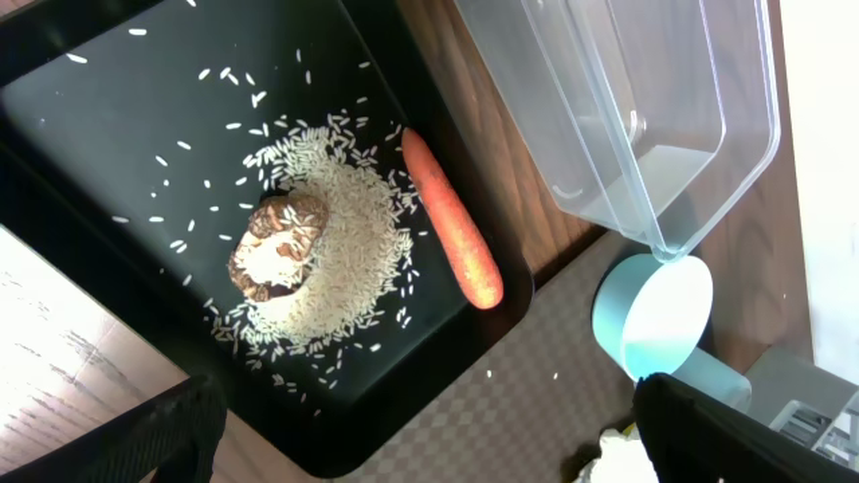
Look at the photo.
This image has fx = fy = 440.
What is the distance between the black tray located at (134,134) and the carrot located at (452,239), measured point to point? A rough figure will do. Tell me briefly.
I get 181 millimeters.

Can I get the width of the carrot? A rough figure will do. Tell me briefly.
Roughly 22 millimeters.

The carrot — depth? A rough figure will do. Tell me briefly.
That's 284 millimeters.

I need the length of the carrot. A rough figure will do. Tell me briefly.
It comes to about 132 millimeters.

